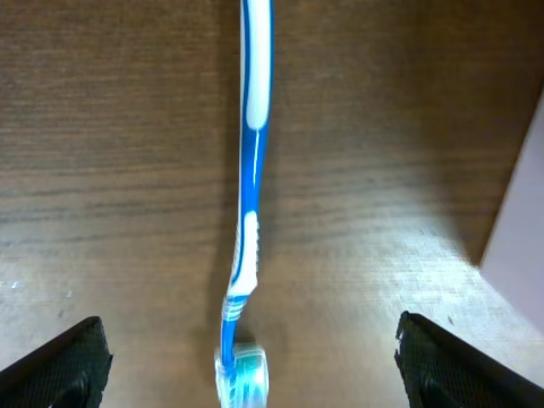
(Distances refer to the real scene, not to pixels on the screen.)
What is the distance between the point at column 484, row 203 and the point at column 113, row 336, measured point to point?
17.5 cm

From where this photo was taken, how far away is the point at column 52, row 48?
11.6 cm

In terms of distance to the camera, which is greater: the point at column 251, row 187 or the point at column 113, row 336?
The point at column 113, row 336

